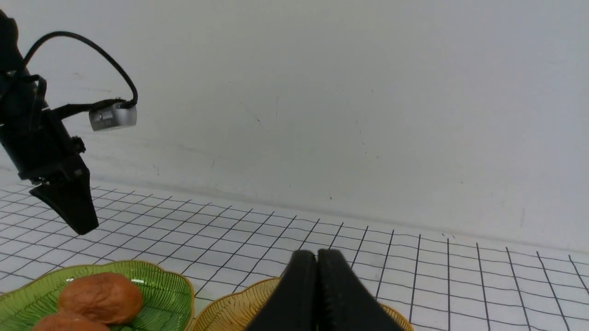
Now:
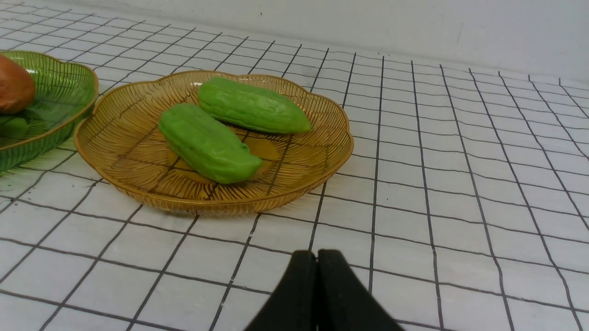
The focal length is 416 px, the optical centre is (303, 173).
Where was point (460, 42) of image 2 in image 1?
[525, 226]
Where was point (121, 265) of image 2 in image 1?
out of view
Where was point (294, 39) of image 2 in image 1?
[360, 219]
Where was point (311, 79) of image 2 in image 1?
[378, 271]
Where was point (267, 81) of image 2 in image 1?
hidden
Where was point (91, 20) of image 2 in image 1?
[187, 208]
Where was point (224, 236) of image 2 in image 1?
out of view
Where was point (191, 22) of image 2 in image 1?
[269, 206]
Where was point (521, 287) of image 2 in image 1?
out of view
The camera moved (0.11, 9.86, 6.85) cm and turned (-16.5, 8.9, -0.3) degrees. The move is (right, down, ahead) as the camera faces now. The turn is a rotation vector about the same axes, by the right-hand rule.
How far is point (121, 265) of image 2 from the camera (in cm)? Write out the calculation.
Same point in image 1: out of view, so can't triangulate
Depth by eye ≈ 30.3 cm
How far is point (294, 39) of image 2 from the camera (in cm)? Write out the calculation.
Same point in image 1: (360, 219)
Lens distortion: small
With the camera's turn undone = (360, 219) rotated by (16.5, -8.9, 0.3) degrees = (295, 98)
Parallax in y = 98 - 39 = 59 px
Pixels from centre = 98 - 173 = -75 px
Depth = (focal length * move down - pixels from centre * move ahead) / parallax = (416 * 9.86 - (-75) * 6.85) / 59 = (4101.76 - (-513.75)) / 59 = 4615.51 / 59 = 78.2 cm
